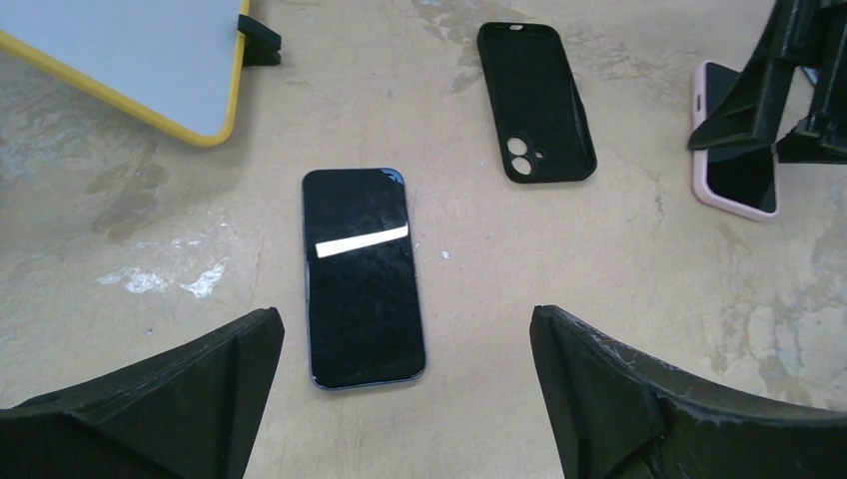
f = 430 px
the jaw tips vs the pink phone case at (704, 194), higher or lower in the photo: lower
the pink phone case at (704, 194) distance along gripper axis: 7.4 in
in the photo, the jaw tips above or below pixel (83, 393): above
